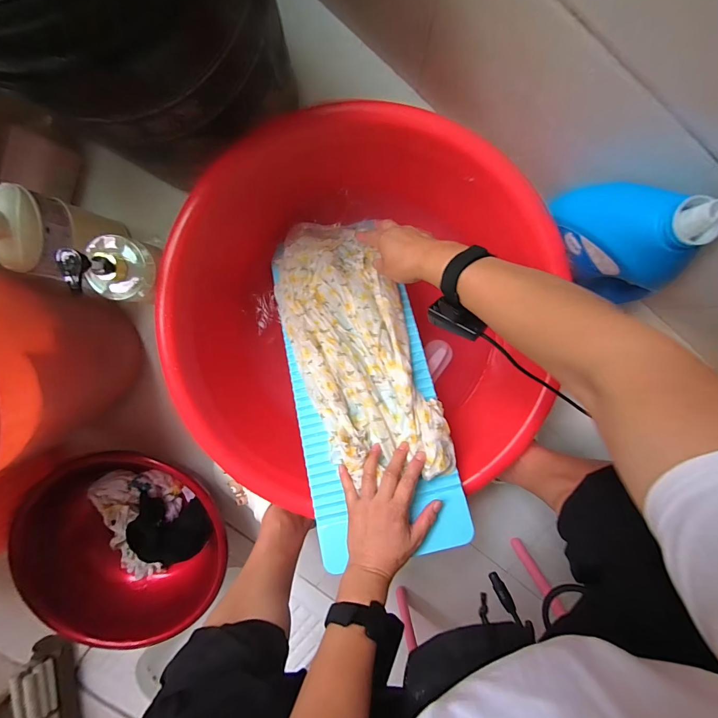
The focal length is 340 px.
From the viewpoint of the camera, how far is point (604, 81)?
38.4cm

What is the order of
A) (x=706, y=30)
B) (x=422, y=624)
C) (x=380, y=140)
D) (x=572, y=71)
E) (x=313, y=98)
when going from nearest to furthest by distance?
(x=706, y=30), (x=572, y=71), (x=380, y=140), (x=313, y=98), (x=422, y=624)

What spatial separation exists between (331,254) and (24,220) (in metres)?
0.404

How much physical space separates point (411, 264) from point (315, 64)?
46.2 cm

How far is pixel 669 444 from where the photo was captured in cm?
19.7

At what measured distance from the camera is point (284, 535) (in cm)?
58.0

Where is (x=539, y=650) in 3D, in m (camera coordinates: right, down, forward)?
(0.132, 0.213, 0.238)

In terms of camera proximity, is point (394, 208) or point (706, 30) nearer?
point (706, 30)

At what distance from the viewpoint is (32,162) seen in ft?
1.799

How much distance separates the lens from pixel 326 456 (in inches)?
20.74

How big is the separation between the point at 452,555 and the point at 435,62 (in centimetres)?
94.9

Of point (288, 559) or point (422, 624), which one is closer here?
point (288, 559)

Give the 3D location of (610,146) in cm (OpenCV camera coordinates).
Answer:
(33.2, -28.0, 44.1)

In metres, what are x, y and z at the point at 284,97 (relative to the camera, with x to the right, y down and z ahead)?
(-0.111, -0.390, 0.514)

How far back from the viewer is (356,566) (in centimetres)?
43.3

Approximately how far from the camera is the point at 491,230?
50.2cm

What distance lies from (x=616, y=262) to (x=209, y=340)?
60.9cm

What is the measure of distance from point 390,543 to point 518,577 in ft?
1.611

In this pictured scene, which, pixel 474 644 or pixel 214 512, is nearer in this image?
pixel 474 644

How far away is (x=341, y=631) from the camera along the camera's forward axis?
0.359 meters

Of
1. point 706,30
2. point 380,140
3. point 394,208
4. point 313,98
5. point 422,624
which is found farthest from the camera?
point 422,624

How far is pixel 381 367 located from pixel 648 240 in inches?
14.90

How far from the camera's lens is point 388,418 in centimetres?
52.2
